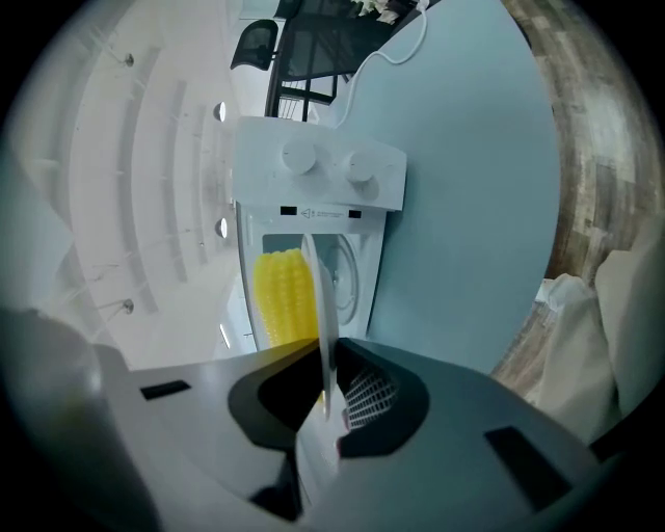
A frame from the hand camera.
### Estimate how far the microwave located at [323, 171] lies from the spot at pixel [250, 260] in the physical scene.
distance from the spot at pixel [250, 260] to the microwave located at [323, 171] is roughly 5.9in

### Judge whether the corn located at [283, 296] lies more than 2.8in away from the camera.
Yes.

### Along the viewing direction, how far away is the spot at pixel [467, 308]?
The spot at pixel [467, 308] appears at a camera distance of 6.2in.

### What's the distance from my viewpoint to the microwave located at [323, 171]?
Seen from the camera, the microwave located at [323, 171] lies at a depth of 6.7in.

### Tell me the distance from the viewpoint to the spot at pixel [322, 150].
From where the picture was taken, the spot at pixel [322, 150] is about 6.2in away.

